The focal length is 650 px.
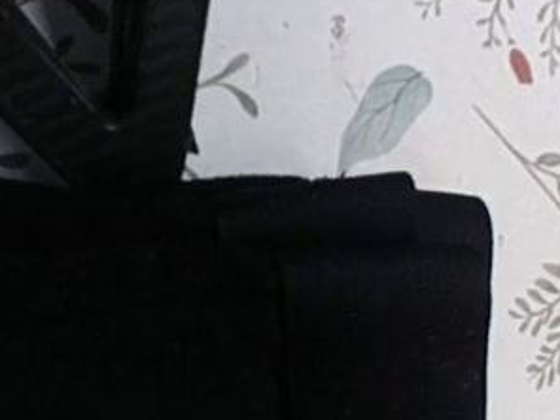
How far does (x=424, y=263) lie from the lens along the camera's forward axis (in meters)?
0.10

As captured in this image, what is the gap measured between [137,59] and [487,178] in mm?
76

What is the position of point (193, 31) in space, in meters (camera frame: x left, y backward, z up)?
(0.011, -0.084, 0.024)

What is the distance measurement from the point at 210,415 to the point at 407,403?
3.0 cm

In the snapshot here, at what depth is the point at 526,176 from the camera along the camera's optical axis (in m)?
0.13

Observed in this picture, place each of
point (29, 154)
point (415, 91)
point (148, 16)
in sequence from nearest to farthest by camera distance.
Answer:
point (148, 16), point (29, 154), point (415, 91)

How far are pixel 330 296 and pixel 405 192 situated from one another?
2.0 centimetres

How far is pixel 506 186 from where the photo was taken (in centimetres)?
12.7

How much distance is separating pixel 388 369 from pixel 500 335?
0.125 feet

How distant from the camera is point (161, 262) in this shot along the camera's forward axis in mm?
91

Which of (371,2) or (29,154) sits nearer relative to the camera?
(29,154)

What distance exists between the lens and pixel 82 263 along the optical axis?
9.0cm

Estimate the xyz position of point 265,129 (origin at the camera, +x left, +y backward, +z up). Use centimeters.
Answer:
(0.3, -11.7, 1.5)

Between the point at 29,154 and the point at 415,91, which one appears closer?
the point at 29,154

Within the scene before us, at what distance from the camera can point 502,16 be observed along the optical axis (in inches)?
5.37

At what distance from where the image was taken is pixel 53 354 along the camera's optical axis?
0.283ft

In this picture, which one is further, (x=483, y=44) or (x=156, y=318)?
(x=483, y=44)

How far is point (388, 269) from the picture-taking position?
0.310ft

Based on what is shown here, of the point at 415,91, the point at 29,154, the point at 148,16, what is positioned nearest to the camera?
the point at 148,16

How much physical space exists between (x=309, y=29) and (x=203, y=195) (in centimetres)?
4.7

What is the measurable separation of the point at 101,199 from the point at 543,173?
9.1 cm

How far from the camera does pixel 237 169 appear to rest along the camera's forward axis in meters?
0.11

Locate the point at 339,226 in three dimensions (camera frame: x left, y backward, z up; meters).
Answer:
(-0.009, -0.095, -0.002)
